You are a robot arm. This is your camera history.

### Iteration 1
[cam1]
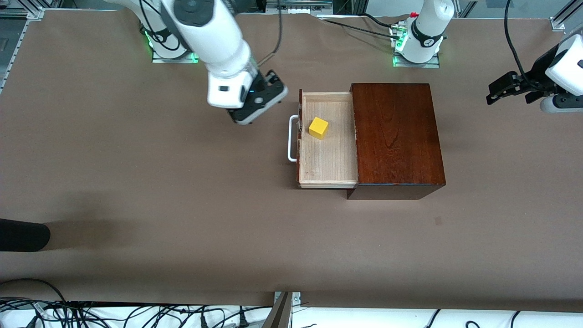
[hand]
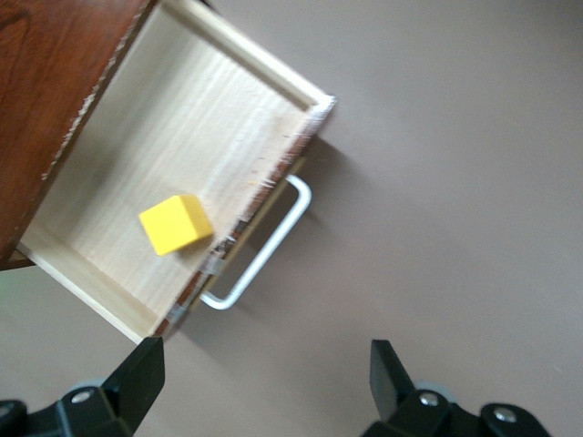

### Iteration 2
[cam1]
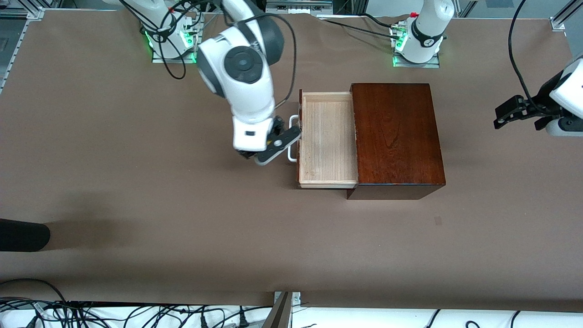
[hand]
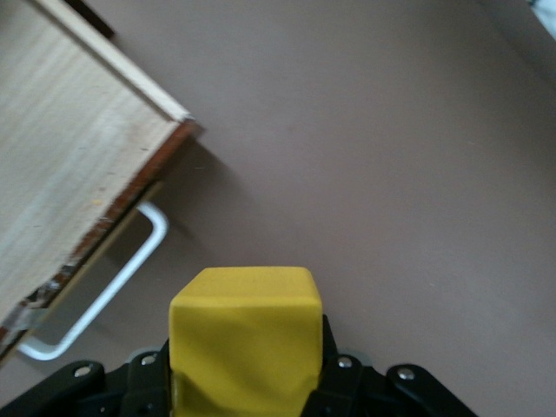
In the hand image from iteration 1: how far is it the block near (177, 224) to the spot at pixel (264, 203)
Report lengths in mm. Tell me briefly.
Around 94 millimeters, point to point.
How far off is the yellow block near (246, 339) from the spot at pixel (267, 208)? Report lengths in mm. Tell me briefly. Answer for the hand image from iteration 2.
approx 318 millimeters
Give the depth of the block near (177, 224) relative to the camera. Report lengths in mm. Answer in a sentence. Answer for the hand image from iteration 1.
It's about 357 millimeters away.
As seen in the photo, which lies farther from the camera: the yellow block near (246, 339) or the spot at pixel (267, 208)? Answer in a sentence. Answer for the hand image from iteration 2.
It's the spot at pixel (267, 208).
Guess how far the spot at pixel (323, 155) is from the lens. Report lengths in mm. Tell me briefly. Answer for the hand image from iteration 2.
417 millimeters, roughly.
